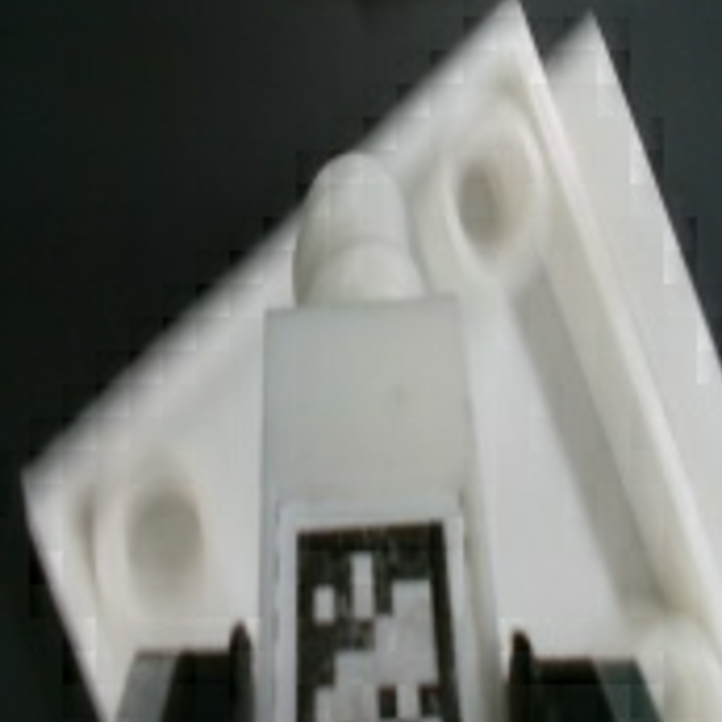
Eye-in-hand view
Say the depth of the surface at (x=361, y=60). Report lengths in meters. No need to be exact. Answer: approx. 0.22 m
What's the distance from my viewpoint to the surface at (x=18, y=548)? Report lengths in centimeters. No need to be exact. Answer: approx. 20 cm
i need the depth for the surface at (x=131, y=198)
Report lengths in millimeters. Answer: approx. 208 mm
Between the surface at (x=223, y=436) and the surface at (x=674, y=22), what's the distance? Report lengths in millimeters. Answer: approx. 183 mm
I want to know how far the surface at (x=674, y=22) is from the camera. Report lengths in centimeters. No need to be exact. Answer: approx. 25 cm
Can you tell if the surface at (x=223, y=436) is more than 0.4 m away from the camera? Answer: nope
